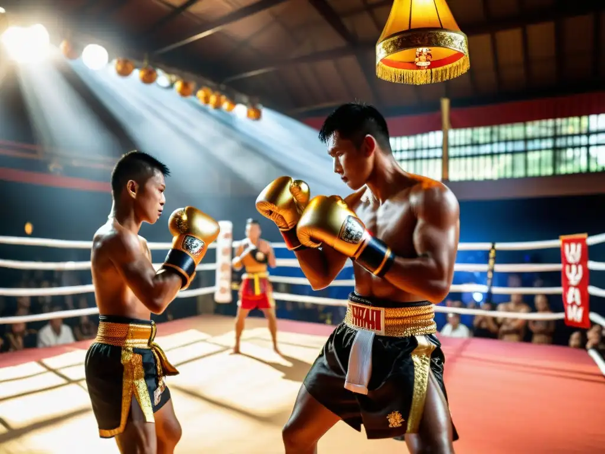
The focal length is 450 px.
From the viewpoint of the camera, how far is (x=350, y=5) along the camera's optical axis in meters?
6.11

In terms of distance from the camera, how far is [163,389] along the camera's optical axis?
1620 mm

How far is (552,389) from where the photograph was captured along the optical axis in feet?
10.8

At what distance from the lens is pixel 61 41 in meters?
4.86

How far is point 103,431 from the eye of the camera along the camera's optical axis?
1450mm

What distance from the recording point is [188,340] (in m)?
4.83

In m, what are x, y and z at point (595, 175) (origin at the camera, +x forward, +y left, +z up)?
(6.08, -3.97, 0.69)

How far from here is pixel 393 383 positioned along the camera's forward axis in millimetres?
1337

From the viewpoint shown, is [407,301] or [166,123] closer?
[407,301]

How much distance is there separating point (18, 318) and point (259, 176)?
20.9 feet

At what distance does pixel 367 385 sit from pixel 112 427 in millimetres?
827

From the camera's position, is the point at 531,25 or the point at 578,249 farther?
the point at 531,25

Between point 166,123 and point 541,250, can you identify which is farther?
point 166,123

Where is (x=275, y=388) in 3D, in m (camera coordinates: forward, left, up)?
(3.26, 0.20, -1.17)

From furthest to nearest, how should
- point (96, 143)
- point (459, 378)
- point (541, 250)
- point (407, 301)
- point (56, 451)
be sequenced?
1. point (96, 143)
2. point (541, 250)
3. point (459, 378)
4. point (56, 451)
5. point (407, 301)

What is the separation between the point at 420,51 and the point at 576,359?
3312 millimetres

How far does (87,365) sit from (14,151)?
7.56 metres

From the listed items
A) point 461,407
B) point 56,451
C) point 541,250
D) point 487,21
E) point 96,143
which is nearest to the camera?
point 56,451

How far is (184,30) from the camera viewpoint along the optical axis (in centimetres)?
629

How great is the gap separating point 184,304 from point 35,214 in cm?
292

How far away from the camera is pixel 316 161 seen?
8.91 meters

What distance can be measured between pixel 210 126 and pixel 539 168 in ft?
21.5

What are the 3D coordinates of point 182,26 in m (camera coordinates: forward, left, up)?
(6.23, 1.66, 2.78)
